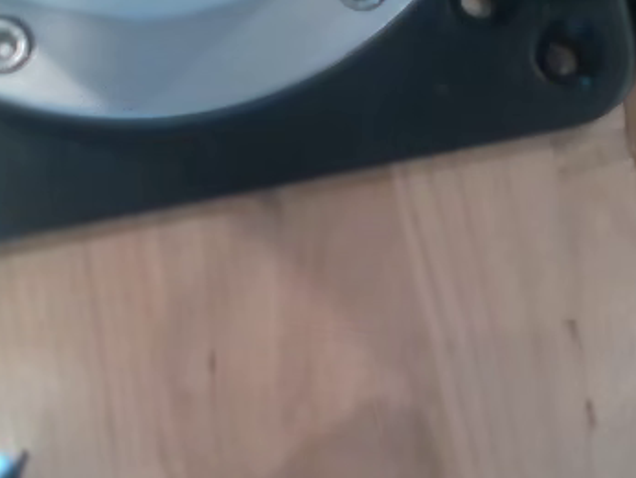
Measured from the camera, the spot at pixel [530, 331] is 19 centimeters away.
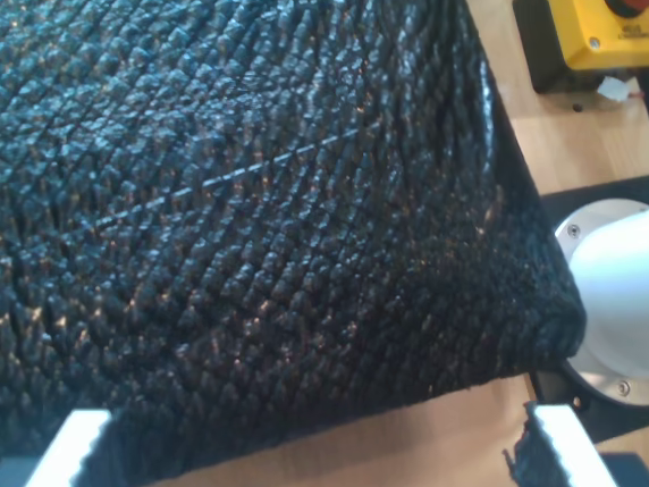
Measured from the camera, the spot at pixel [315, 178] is 29 centimeters away.
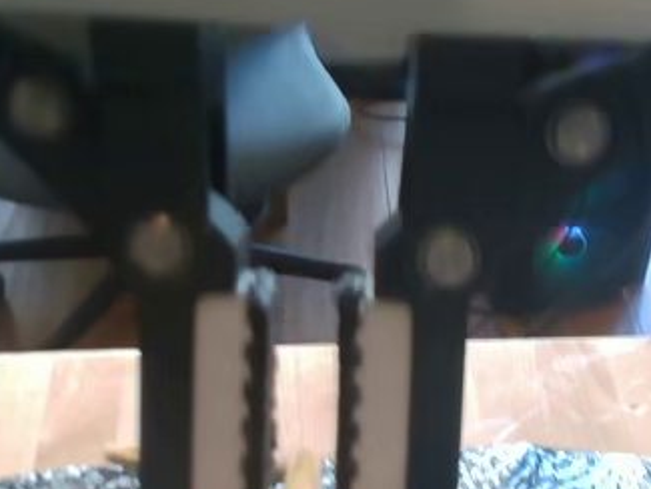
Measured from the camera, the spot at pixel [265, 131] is 148 centimeters away.
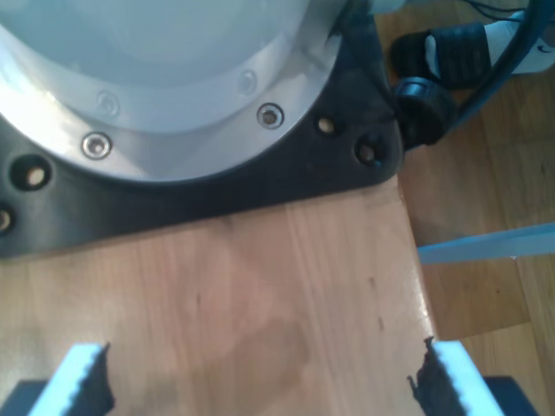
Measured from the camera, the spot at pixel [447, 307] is 103 centimeters away.
